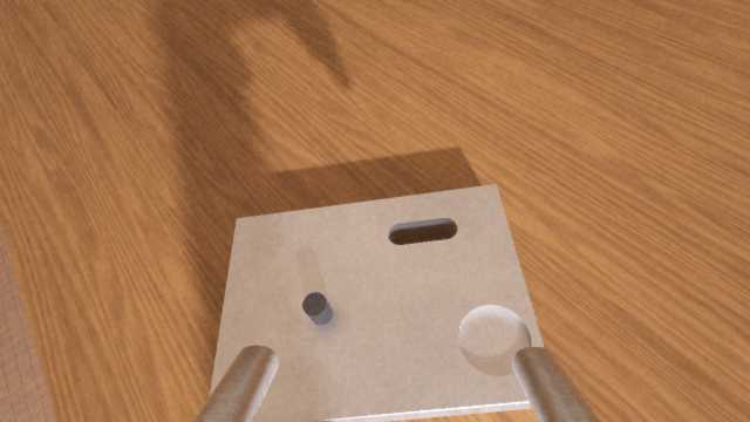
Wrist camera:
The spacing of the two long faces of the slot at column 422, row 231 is 1.7 cm.
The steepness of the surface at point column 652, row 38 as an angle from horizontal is 0°.
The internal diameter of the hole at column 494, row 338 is 4.0 cm.
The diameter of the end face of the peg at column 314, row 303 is 1.4 cm.
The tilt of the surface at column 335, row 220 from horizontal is 0°.
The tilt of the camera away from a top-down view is 34°.
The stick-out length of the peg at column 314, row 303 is 1.8 cm.
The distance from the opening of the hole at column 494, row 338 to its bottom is 0.6 cm.
